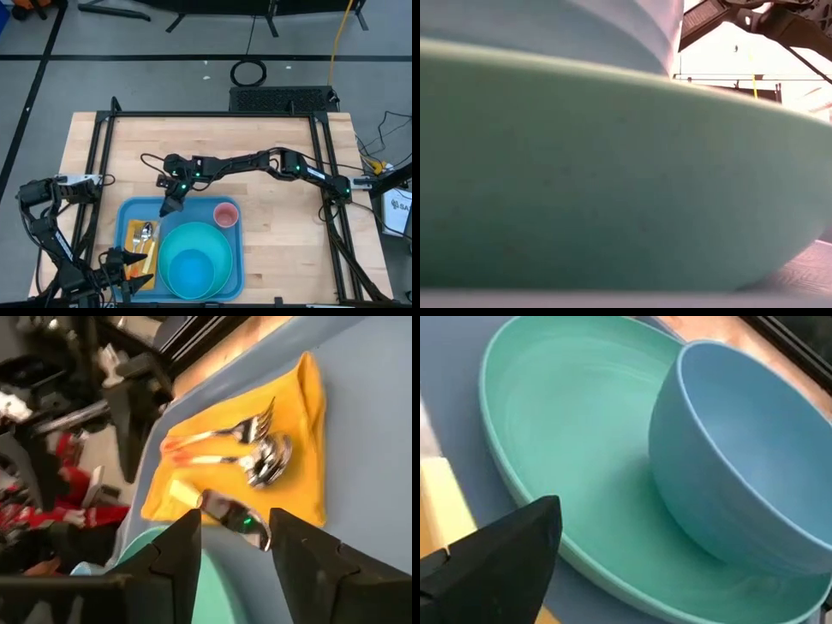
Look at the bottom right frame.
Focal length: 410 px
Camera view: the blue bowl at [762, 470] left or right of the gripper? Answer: right
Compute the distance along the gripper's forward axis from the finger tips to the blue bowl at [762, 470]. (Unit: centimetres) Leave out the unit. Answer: 17.0
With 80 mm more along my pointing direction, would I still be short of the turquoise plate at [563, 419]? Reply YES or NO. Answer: YES
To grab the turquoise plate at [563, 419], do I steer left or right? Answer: left
